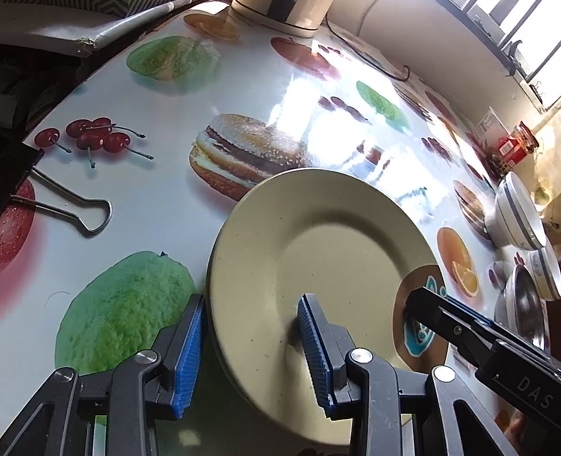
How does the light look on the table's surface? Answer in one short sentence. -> Bright light reflects off the shiny surface toward the back.
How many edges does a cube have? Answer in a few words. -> twelve edges
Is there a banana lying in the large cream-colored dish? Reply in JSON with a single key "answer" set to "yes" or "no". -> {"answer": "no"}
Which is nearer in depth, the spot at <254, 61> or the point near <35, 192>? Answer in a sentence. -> Weighing the spot at <254, 61> against the point near <35, 192> for camera distance, the nearer is the point near <35, 192>.
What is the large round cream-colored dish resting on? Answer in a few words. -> a tablecloth with food pictures
